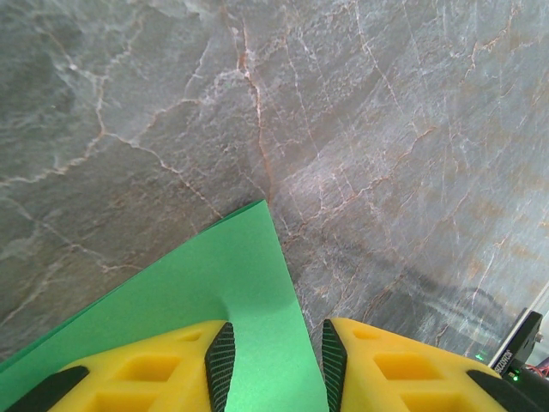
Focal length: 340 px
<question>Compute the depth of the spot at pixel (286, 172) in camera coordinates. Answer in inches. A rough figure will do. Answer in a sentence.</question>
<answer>The distance from the camera to the spot at pixel (286, 172) comes out to 4 in.</answer>
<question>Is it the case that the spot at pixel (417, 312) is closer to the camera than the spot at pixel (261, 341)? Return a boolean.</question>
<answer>False</answer>
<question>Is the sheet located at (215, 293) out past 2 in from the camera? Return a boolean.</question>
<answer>True</answer>
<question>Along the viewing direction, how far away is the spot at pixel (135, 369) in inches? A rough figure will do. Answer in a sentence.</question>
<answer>The spot at pixel (135, 369) is at a depth of 3 in.</answer>
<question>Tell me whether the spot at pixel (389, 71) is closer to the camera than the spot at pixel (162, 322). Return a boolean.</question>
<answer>False</answer>
